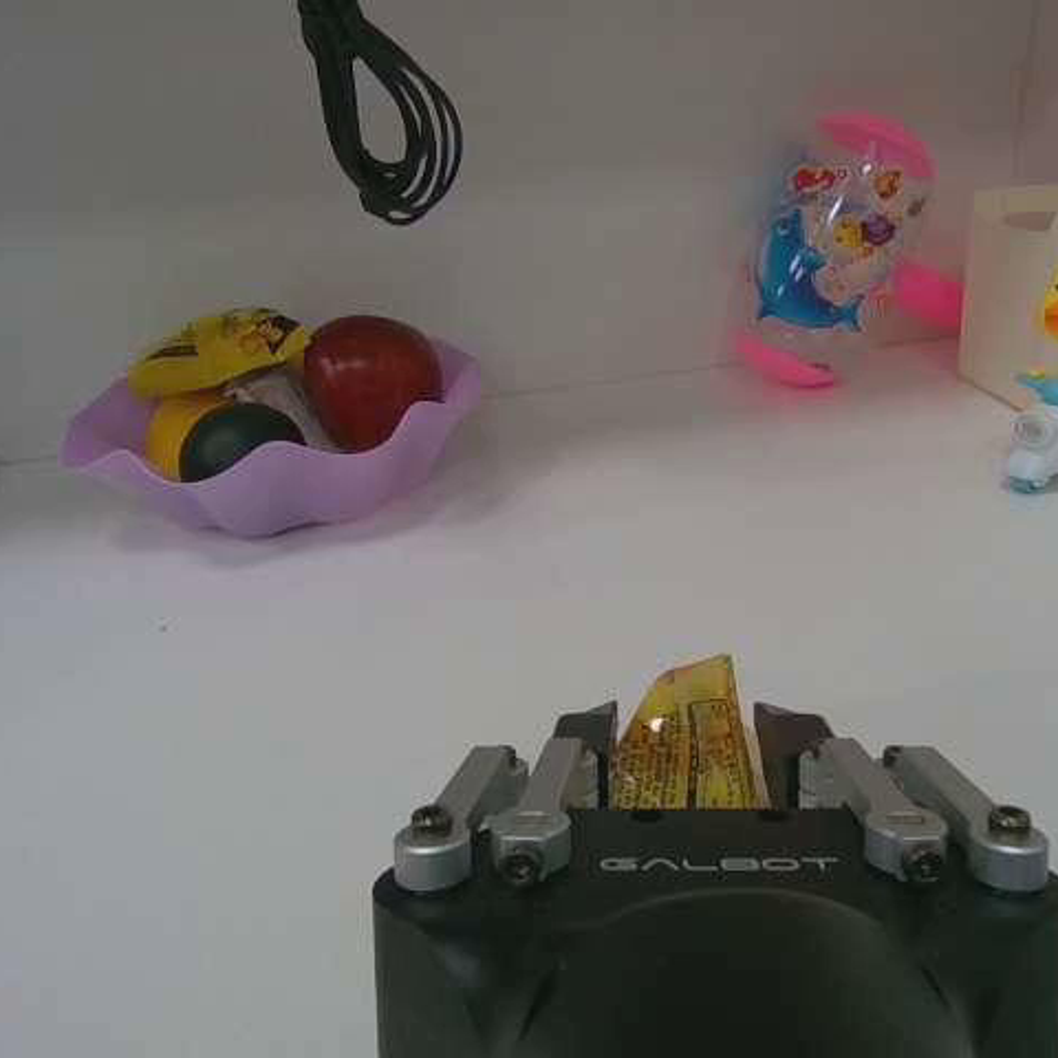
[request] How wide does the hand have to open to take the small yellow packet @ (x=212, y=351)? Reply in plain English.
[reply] roughly 3.8 centimetres
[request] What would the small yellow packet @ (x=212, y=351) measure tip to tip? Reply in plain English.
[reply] 8.8 centimetres.
